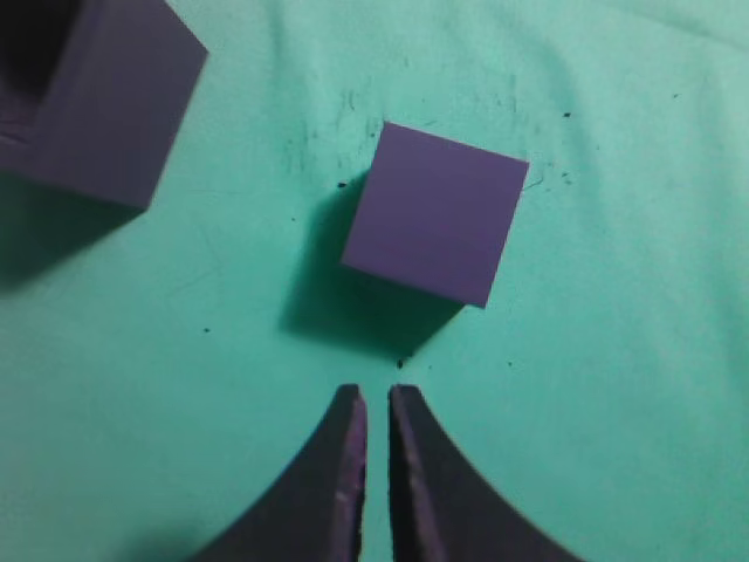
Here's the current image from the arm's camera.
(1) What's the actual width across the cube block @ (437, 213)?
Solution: 55 millimeters
